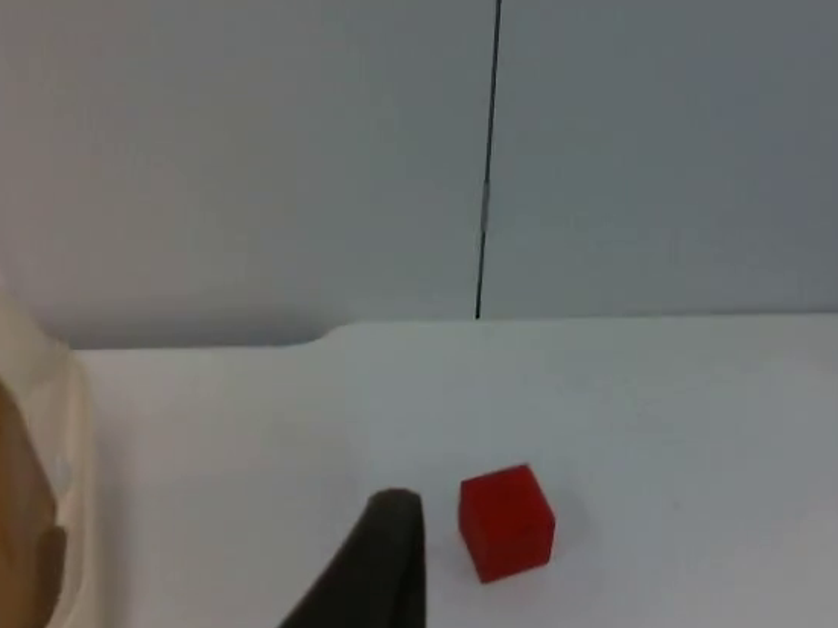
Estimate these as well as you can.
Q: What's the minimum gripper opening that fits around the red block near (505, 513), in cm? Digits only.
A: 6.3
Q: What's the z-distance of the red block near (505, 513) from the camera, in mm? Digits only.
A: 601
